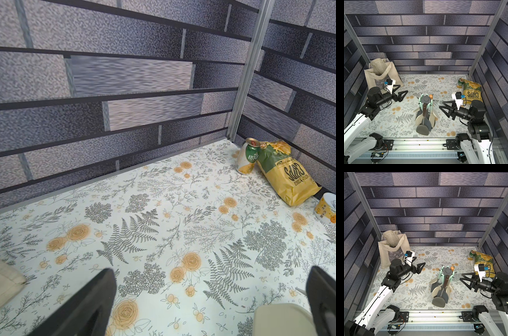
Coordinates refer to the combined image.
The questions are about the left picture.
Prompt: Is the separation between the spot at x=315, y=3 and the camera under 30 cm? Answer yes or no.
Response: No

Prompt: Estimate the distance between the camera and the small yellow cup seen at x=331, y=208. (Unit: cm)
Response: Around 49.7 cm

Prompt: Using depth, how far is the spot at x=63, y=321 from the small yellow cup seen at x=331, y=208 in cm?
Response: Around 67.2 cm

